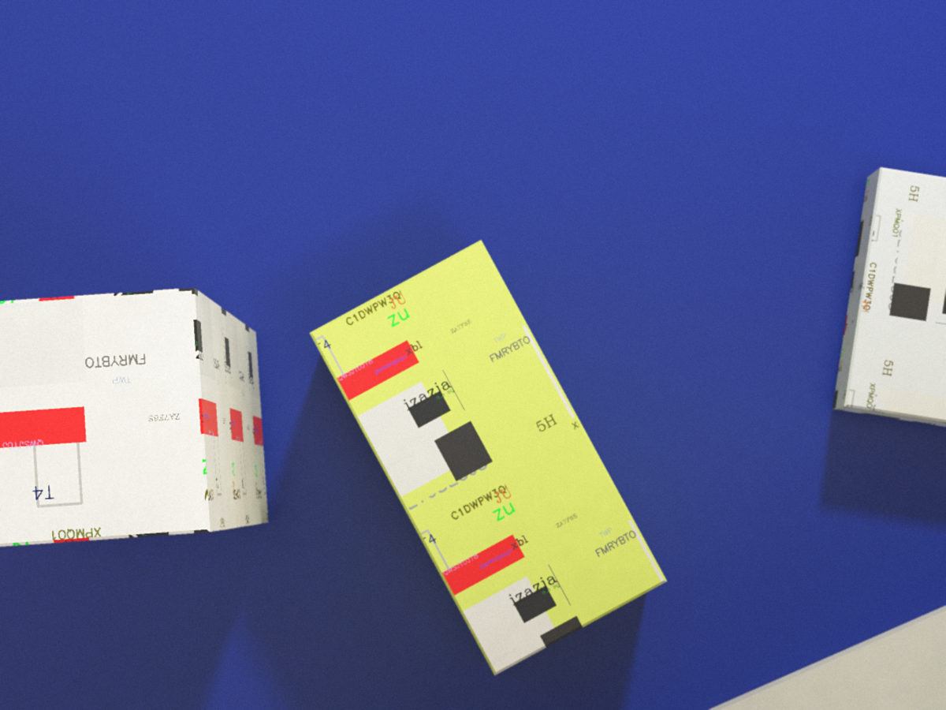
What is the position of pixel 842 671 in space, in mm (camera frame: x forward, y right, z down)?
(892, 126, 108)

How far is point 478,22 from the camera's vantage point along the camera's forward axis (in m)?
0.918

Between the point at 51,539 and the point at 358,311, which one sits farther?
the point at 358,311

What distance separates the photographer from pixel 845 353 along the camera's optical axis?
899 millimetres

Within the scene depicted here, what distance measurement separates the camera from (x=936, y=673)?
892 millimetres

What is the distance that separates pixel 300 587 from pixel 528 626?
0.360 ft

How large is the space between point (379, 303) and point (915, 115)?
0.697 ft

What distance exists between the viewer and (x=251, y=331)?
89.4 centimetres

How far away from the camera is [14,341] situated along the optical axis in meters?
0.709

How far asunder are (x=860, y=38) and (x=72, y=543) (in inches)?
12.86

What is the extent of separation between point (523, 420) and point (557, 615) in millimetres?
63

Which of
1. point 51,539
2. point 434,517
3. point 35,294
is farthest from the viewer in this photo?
point 35,294

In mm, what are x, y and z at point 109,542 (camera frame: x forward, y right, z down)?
(908, -126, 65)

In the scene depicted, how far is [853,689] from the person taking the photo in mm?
892

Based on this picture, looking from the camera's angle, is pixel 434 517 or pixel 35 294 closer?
pixel 434 517

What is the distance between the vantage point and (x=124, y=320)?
70.9 cm

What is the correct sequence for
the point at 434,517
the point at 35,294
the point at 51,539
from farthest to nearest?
the point at 35,294
the point at 434,517
the point at 51,539

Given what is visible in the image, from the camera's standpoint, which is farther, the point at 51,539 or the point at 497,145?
the point at 497,145

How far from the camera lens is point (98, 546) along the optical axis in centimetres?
90.8

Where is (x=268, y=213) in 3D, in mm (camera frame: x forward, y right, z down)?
(914, -71, -49)

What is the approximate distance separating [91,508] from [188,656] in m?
0.210

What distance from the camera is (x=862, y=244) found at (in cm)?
89.8

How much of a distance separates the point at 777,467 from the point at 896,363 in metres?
0.059
